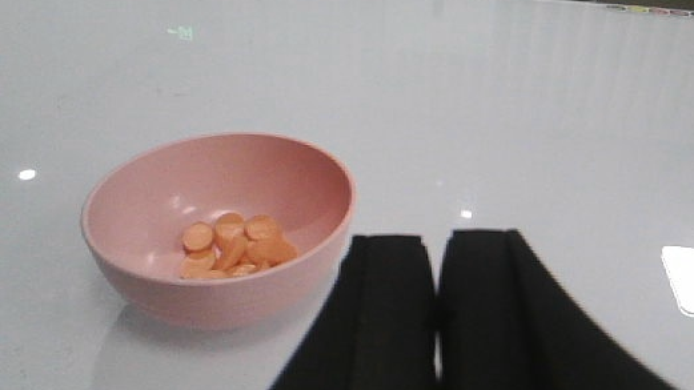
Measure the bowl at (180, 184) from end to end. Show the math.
Real size ≈ 12.2 cm
Edges: (83, 230), (345, 230)
Size in pixels = 345 − 83 = 262 px
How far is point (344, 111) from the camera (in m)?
0.565
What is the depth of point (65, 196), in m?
0.429
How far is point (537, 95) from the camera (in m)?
0.625
